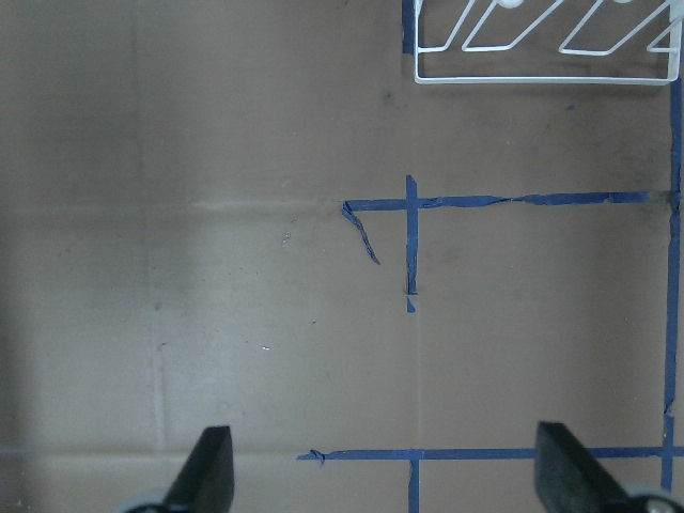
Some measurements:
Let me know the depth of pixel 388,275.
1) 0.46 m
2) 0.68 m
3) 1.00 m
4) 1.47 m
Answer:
1
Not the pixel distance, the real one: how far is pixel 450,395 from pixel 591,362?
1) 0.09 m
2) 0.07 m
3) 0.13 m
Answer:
3
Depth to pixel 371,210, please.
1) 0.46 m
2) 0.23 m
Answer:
1
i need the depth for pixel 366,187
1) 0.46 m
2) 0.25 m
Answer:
1
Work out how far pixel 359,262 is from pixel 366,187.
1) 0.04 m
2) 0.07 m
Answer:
2
